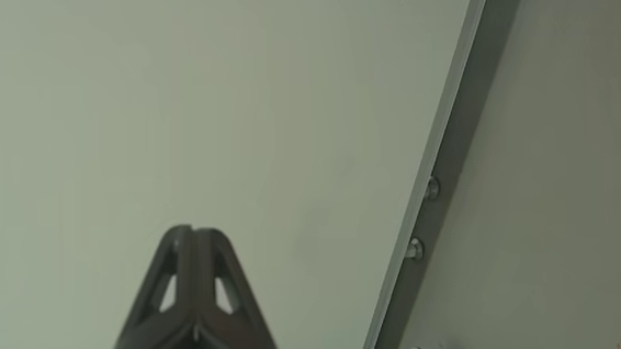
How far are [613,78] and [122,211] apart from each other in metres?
0.559

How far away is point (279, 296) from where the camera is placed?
0.827m

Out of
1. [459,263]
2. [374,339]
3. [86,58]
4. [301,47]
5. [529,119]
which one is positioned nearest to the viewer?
[86,58]

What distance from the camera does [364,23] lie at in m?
0.667

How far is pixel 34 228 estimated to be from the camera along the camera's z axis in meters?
0.642

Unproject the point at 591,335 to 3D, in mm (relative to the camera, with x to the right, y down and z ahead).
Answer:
(286, 169, 631)

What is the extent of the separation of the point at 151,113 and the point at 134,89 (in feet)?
0.122

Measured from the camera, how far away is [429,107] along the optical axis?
0.749 m

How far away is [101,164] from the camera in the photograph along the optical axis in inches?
25.08

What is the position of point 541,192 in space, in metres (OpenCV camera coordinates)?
(0.261, 0.022, 0.702)

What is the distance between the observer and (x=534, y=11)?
716 mm

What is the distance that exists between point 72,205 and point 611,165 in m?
0.598

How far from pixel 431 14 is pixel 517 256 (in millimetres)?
313

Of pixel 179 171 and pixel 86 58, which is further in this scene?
pixel 179 171

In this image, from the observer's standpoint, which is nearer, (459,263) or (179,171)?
(179,171)

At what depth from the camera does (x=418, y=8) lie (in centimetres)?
68.0

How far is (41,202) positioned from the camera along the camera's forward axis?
2.069 feet

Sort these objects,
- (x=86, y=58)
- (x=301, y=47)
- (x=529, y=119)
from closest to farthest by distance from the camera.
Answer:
1. (x=86, y=58)
2. (x=301, y=47)
3. (x=529, y=119)

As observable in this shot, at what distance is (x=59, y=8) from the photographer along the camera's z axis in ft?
1.783

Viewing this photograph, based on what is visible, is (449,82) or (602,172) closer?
(602,172)

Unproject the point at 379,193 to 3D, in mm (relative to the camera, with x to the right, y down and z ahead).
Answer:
(91, 28, 791)

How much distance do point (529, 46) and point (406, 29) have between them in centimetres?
15.1

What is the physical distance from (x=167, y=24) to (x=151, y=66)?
5.0 centimetres
